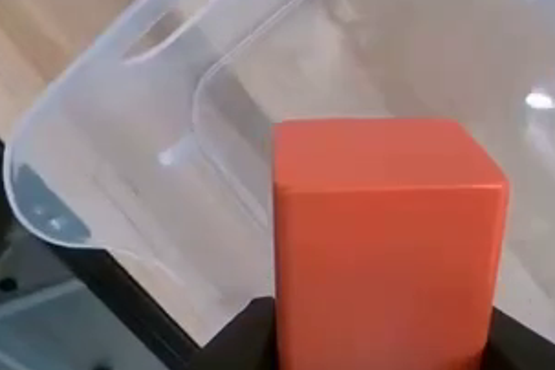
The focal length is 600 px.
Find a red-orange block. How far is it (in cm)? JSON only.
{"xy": [387, 237], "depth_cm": 7.7}
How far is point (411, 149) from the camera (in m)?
0.088
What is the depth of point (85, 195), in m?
0.238
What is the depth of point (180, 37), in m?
0.201
